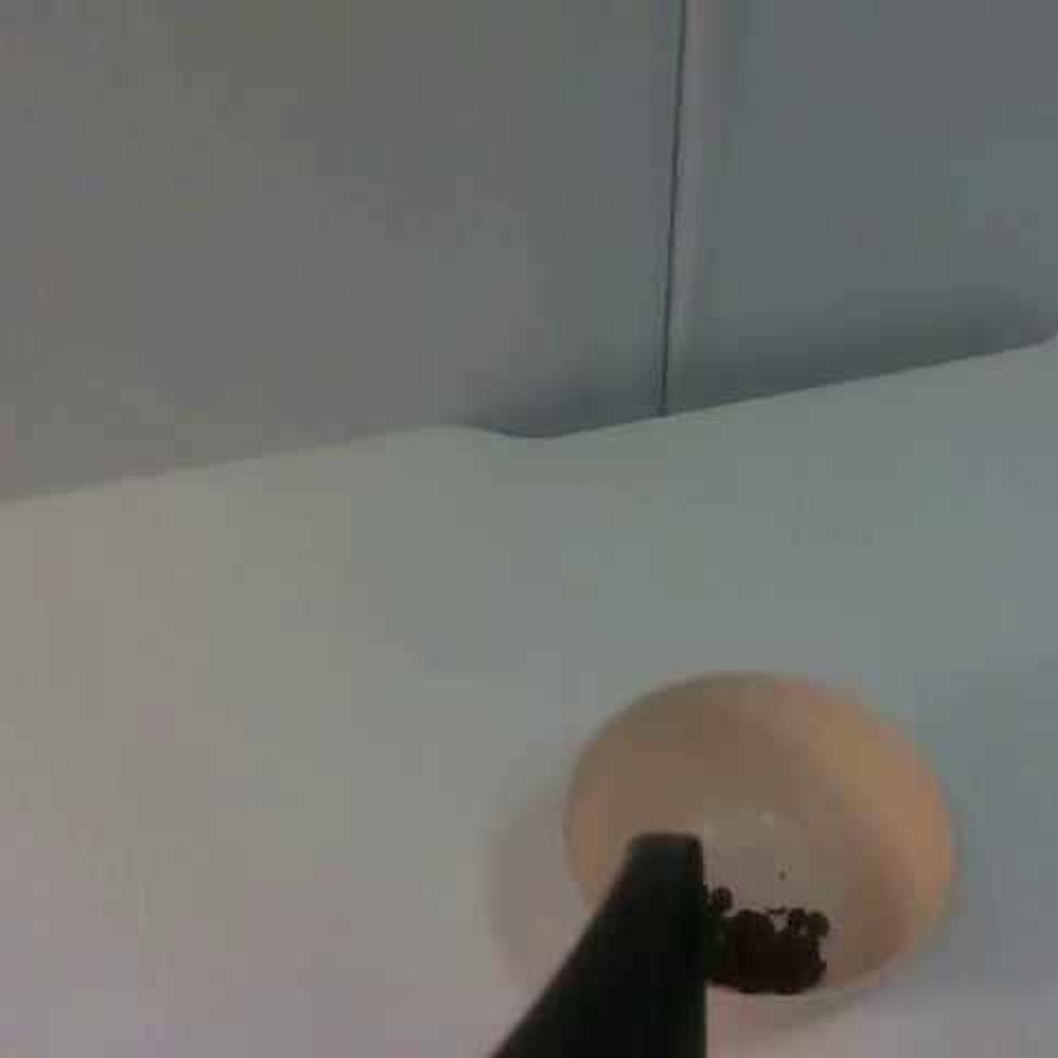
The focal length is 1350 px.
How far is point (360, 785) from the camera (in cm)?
57.6
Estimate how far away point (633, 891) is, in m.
0.103
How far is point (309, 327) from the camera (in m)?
0.690
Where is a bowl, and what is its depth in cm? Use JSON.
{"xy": [814, 810], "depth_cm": 55.7}
